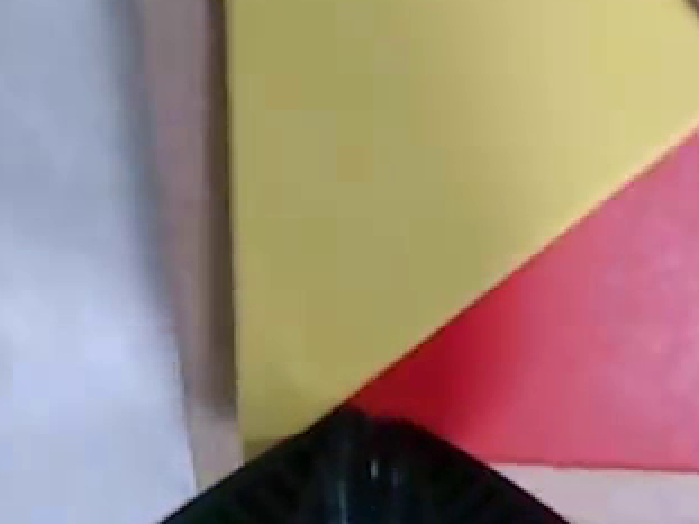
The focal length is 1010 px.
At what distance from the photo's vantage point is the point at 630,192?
0.11 meters

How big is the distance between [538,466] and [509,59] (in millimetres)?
52

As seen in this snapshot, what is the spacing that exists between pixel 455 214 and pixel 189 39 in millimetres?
34

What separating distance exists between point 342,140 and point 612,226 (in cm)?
3.1

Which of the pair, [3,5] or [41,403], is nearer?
[3,5]

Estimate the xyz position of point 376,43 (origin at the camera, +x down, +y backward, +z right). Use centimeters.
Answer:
(-2.2, -10.4, 0.3)

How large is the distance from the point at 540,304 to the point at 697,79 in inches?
1.20

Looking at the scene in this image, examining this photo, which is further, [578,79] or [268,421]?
[268,421]

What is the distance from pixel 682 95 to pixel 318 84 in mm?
38

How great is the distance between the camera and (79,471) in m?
0.14

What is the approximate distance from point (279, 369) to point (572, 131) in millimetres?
45

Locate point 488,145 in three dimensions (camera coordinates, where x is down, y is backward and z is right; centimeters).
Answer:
(-1.2, -10.7, 1.5)

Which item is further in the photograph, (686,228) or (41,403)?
(41,403)

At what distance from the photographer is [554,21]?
101mm

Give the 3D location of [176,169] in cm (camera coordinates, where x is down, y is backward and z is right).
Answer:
(-1.0, -11.7, -1.9)

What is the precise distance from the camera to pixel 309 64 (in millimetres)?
106

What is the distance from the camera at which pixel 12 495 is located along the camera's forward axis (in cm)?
14.3

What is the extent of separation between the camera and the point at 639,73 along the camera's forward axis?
102mm

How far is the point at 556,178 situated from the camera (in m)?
0.11

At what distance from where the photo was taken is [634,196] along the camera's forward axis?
0.11 metres

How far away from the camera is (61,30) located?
11.2 cm
